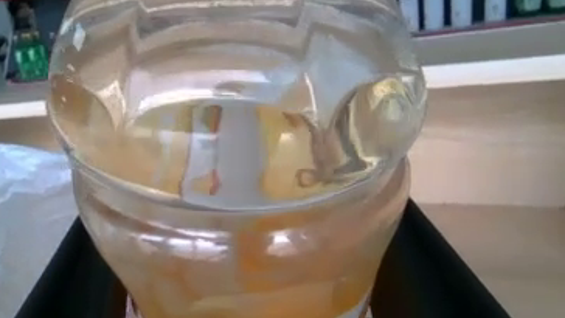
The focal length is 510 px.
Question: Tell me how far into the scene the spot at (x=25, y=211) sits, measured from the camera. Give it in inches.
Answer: 20.0 in

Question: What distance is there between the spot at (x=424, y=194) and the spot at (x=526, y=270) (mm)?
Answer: 159 mm

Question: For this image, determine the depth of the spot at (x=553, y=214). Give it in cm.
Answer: 51.9 cm

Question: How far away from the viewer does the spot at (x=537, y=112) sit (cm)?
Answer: 51.3 cm

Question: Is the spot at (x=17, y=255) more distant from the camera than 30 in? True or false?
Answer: False

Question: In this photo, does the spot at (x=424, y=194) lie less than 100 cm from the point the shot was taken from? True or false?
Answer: True

